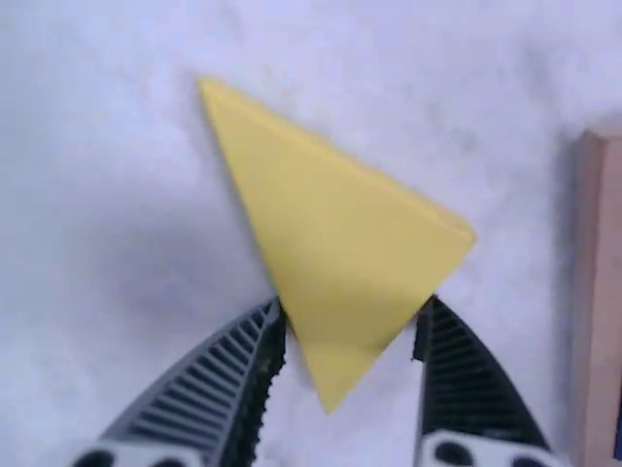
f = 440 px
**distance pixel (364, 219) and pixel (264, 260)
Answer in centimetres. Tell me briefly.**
Measured in 3D, the distance from pixel (364, 219) to pixel (264, 260) is 2.8 centimetres.

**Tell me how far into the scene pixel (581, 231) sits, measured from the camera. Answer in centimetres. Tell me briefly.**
In this image, the depth of pixel (581, 231) is roughly 10.9 centimetres.

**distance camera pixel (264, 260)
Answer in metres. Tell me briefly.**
Along the camera's viewing axis, pixel (264, 260) is 0.112 metres out.

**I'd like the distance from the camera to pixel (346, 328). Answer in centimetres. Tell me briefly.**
From the lens, pixel (346, 328) is about 12.0 centimetres away.

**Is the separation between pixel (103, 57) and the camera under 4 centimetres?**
No

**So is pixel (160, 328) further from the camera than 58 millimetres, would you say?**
Yes

